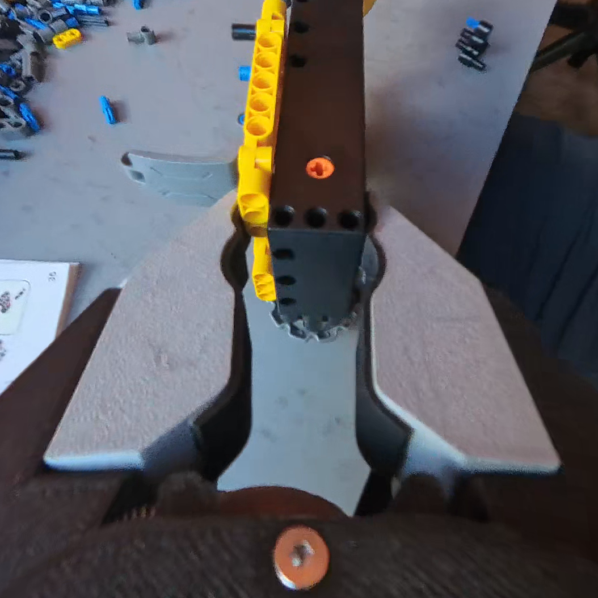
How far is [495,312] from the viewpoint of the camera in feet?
0.288

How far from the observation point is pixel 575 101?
1145 mm

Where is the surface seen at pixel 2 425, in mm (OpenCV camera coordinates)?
(-43, 17, 71)

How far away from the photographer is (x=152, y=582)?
53 mm

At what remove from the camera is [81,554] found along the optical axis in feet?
0.181

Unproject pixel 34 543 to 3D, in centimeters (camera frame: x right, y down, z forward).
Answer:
(-3.1, 2.8, 6.0)

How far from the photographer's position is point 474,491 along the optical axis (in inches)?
2.57

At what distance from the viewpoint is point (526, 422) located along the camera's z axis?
71 millimetres

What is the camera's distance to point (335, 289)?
0.140 meters

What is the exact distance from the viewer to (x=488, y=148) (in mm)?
245

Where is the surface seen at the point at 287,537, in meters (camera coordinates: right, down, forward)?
(-0.001, 0.026, 0.056)

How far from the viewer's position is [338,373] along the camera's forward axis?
0.197m
